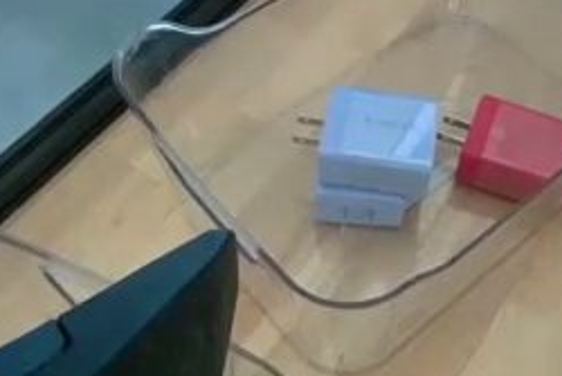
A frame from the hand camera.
- If the lilac cube-shaped plug were knocked directly away from the red plug block at (518, 147), would it slide toward the right or left edge of the picture?
= left
- Pushing the lilac cube-shaped plug leftward: does that bring it nearer the image centre?
= yes
